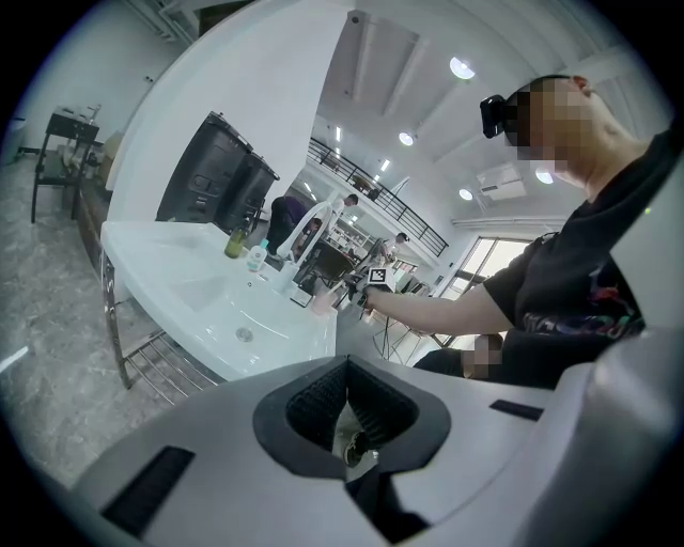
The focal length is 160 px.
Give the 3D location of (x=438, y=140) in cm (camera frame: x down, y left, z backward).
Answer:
(-415.0, -294.9, -372.6)

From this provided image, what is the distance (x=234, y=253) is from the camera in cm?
53.0

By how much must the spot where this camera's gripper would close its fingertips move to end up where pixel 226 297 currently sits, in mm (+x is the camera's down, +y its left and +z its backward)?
(27, 403, -360)

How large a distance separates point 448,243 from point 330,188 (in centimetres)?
500.7

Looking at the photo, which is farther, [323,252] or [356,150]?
[356,150]

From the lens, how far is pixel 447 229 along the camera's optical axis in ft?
18.403

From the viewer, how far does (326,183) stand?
5377mm

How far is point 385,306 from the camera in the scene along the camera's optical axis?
1.587ft

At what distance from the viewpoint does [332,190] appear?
541.9 cm

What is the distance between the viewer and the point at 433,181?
5.062m

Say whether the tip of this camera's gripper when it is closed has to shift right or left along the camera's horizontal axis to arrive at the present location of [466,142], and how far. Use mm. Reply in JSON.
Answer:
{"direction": "right", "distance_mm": 3423}

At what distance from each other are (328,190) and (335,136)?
7.249ft

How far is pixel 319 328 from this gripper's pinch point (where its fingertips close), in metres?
0.443

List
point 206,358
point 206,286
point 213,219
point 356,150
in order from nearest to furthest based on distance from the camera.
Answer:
point 206,358 → point 206,286 → point 213,219 → point 356,150

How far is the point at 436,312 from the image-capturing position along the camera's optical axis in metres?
0.393

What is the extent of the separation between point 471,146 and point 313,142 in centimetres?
541.9

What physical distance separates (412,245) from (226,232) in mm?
5662

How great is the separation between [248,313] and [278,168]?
3181 millimetres

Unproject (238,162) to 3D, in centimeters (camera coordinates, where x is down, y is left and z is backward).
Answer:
(-100.2, 94.5, -113.5)

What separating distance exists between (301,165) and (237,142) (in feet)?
10.377

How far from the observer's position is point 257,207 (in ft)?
6.414

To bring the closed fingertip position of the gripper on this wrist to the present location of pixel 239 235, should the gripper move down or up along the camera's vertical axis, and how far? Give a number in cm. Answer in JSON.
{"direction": "up", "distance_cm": 19.1}

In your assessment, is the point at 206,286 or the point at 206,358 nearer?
the point at 206,358

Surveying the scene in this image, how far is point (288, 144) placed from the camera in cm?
235.0

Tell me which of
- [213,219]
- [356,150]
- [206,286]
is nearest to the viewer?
[206,286]

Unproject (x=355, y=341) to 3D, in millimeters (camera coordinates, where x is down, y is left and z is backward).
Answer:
(767, -132, -1744)

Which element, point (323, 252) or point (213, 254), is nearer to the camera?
point (213, 254)
